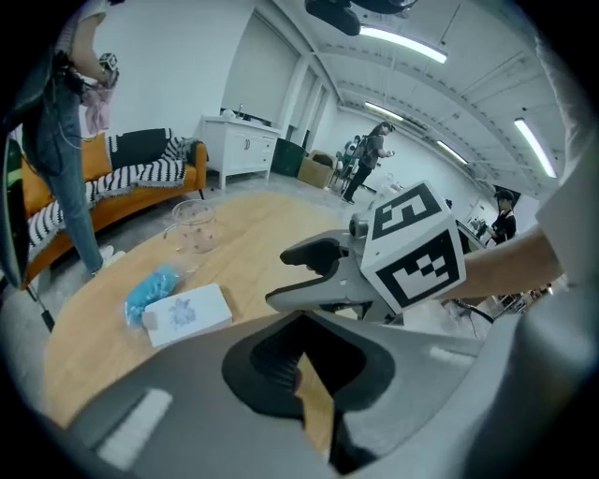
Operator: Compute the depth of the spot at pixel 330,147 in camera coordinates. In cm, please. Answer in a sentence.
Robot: The camera is separated from the spot at pixel 330,147 by 453 centimetres.
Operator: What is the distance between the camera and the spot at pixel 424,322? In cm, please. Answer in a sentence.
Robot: The spot at pixel 424,322 has a depth from the camera of 86 centimetres.
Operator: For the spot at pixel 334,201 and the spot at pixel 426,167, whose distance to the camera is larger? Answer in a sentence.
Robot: Between the spot at pixel 334,201 and the spot at pixel 426,167, the greater distance from the camera belongs to the spot at pixel 426,167.
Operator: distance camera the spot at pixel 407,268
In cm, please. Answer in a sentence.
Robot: Along the camera's viewing axis, the spot at pixel 407,268 is 7 centimetres out.
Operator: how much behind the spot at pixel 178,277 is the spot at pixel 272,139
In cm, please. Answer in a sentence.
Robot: Relative to the spot at pixel 178,277, the spot at pixel 272,139 is further back by 158 centimetres.
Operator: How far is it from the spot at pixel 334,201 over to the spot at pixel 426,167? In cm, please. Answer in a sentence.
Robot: distance from the spot at pixel 334,201 to the spot at pixel 426,167 is roughly 443 centimetres
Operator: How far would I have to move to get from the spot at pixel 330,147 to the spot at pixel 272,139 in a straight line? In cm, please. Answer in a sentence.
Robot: The estimated distance from the spot at pixel 272,139 to the spot at pixel 330,147 is 367 centimetres.
